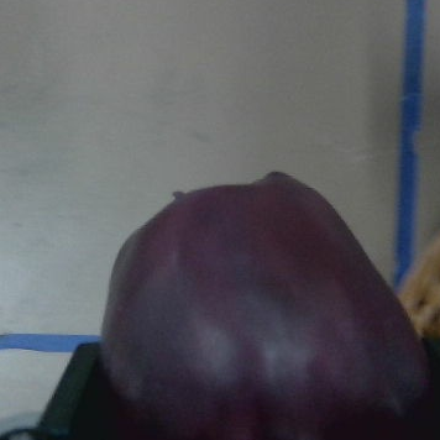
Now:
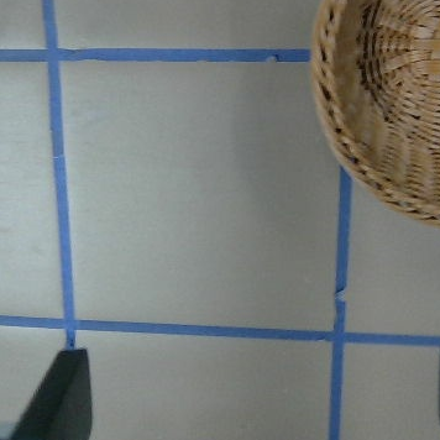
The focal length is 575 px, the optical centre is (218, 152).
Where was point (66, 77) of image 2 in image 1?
out of view
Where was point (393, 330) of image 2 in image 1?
out of view
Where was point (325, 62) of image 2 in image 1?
hidden
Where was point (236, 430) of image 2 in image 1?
out of view
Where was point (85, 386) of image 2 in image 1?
on the gripper
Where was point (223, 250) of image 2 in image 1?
out of view
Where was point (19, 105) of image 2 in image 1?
out of view
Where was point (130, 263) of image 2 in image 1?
out of view
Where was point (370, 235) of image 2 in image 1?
out of view
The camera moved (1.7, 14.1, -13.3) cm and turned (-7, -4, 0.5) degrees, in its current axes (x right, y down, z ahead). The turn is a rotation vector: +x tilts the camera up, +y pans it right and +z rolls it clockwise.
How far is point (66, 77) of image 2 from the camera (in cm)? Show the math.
Same point in image 1: out of view, so can't triangulate
Depth: about 46.7 cm
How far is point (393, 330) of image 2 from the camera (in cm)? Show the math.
Same point in image 1: out of view, so can't triangulate
Depth: about 48.7 cm
